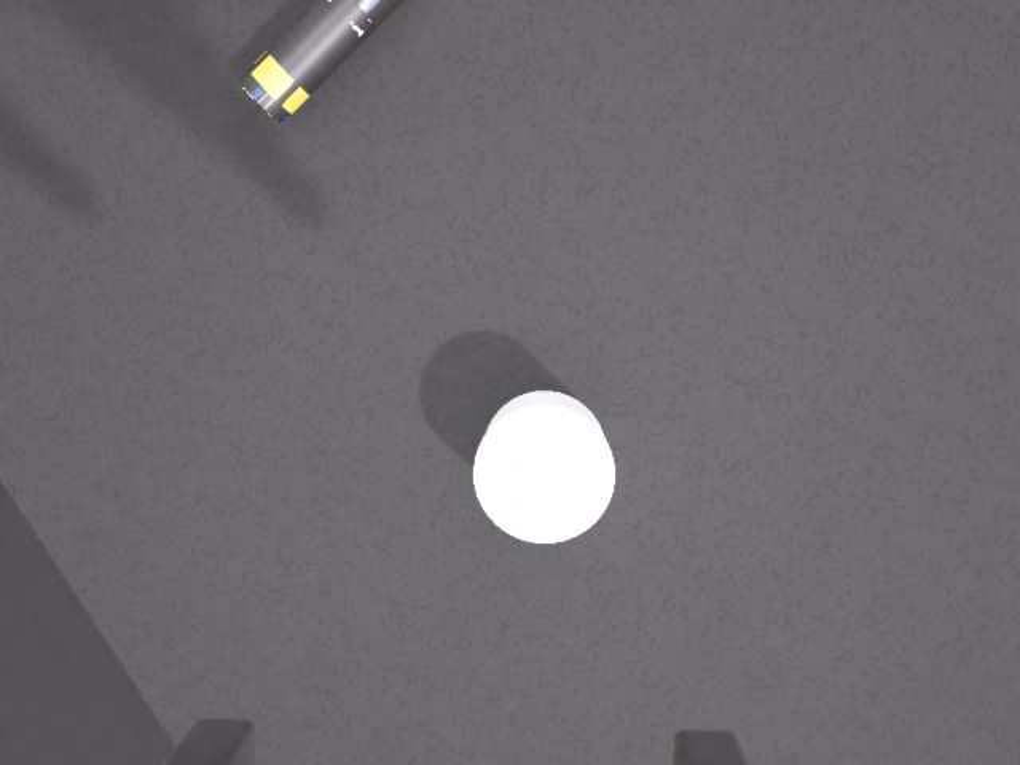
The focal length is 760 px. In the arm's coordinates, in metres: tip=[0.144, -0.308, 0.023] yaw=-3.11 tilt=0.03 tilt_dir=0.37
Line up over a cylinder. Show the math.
Cylinder: pixel (544, 467)
Going straight down, the gripper lands at: (506, 517)
Gap right in the picture ~ 0.011 m
Gap up in the picture ~ 0.016 m
Picture right, in the arm's axes = (cos(yaw), sin(yaw)) = (cos(-3.11), sin(-3.11)) = (-1.000, -0.032)
Picture up, in the arm's axes = (-sin(yaw), cos(yaw)) = (0.032, -1.000)
Move = gap right * picture right + gap up * picture up = 0.011 * (-1.000, -0.032) + 0.016 * (0.032, -1.000) = (-0.010, -0.016) m
Goal = tip + move = (0.144, -0.308) + (-0.010, -0.016) = (0.134, -0.324) m
Length of the move = sqrt((-0.010)**2 + (-0.016)**2) = 0.019 m
Already lined up (within 0.02 m)? 0.019 < 0.02, so yes
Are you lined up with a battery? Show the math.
Battery: pixel (311, 51)
Going straight down, the gripper lands at: (506, 517)
Gap right in the picture ~ -0.065 m
Gap up in the picture ~ 0.143 m
Picture right, in the arm's axes = (cos(yaw), sin(yaw)) = (cos(-3.11), sin(-3.11)) = (-1.000, -0.032)
Picture up, in the arm's axes = (-sin(yaw), cos(yaw)) = (0.032, -1.000)
Move = gap right * picture right + gap up * picture up = -0.065 * (-1.000, -0.032) + 0.143 * (0.032, -1.000) = (0.070, -0.141) m
Goal = tip + move = (0.144, -0.308) + (0.070, -0.141) = (0.214, -0.449) m
Length of the move = sqrt(0.070**2 + (-0.141)**2) = 0.157 m
Lined up (within 0.02 m)? 0.157 >= 0.02, so no
